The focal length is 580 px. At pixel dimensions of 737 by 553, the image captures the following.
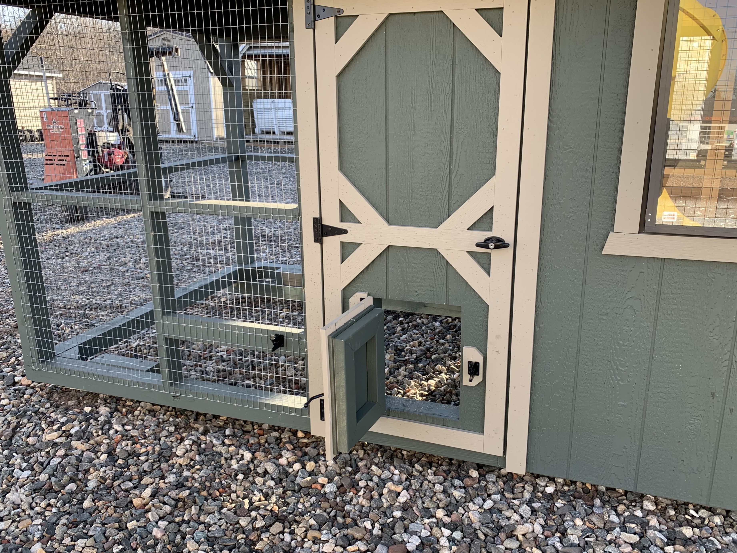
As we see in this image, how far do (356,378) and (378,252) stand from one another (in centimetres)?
61

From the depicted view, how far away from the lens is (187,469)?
9.89 feet

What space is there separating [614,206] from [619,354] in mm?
651

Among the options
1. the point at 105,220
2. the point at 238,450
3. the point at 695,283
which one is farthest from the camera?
the point at 105,220

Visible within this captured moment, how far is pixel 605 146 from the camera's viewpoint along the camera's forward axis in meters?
2.32

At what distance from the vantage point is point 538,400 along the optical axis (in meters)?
2.70

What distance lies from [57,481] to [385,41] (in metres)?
2.66

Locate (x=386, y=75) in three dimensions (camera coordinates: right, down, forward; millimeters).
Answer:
(82, -885, 2543)

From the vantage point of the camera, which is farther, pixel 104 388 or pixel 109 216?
pixel 109 216

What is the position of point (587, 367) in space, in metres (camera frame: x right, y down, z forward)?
(0.98, 0.41, 2.57)

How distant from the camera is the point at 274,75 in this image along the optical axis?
9.30ft

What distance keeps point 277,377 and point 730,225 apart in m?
3.02

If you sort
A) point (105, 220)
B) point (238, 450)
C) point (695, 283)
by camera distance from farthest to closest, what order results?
1. point (105, 220)
2. point (238, 450)
3. point (695, 283)

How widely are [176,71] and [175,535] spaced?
10.3 feet

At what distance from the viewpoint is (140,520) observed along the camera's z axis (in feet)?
8.64

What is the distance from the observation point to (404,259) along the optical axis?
2.73 metres

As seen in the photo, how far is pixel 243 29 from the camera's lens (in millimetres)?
4379

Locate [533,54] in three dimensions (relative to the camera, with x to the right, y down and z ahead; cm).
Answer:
(66, -89, 231)

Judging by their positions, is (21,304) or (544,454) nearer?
(544,454)

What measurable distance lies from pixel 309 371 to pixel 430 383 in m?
1.15

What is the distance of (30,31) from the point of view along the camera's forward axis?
11.1 ft

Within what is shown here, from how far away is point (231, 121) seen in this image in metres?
4.91
